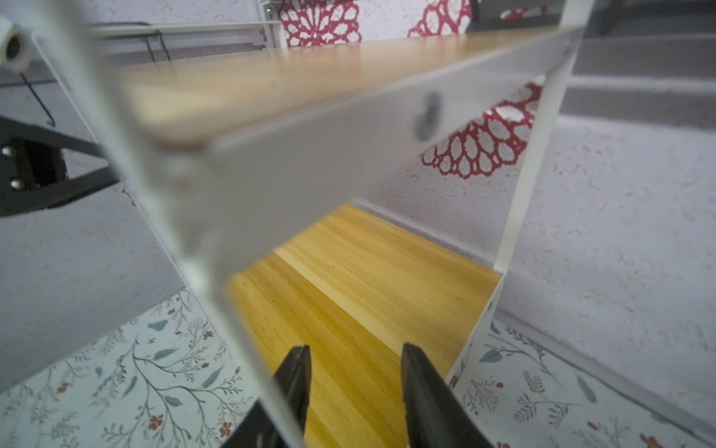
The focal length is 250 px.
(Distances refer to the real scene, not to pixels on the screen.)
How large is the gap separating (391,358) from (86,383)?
44.8 cm

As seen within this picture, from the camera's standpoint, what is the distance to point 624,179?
0.26 meters

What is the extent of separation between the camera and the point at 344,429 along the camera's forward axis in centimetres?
14.7

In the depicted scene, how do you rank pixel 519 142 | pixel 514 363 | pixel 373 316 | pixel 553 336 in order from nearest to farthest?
pixel 373 316 < pixel 519 142 < pixel 514 363 < pixel 553 336

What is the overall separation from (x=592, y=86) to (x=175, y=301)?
0.65 m

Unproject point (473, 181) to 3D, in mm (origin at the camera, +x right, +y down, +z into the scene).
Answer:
(171, -51, 361)

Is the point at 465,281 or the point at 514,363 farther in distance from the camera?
the point at 514,363

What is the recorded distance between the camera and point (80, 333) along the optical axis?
17.47 inches

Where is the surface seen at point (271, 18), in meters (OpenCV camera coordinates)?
(-0.160, -0.358, 0.477)

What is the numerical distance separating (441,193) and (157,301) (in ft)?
1.95

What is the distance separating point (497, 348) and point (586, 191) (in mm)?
214

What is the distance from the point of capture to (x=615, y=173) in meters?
0.26

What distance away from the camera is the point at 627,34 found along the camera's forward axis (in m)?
0.15

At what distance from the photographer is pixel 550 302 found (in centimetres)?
35.7

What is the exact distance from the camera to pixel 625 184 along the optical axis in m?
0.26

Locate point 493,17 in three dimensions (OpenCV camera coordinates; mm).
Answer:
(104, -141, 187)

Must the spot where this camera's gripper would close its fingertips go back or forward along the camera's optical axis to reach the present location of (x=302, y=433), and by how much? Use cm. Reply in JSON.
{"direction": "back", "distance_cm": 2.4}

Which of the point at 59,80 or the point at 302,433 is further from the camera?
the point at 59,80

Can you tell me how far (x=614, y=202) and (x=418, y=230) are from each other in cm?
25.0

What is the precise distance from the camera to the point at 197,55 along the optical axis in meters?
0.42

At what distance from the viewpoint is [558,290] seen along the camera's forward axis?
1.127 ft

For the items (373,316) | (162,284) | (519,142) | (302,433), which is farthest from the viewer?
(162,284)

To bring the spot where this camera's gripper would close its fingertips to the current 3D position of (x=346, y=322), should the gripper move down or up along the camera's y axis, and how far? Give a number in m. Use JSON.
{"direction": "down", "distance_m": 0.028}

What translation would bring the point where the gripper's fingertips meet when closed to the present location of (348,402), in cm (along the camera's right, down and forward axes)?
(-0.5, 5.7, 6.3)

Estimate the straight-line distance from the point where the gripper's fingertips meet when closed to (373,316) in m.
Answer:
0.12

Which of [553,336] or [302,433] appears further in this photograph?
[553,336]

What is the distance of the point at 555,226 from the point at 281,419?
37.3 centimetres
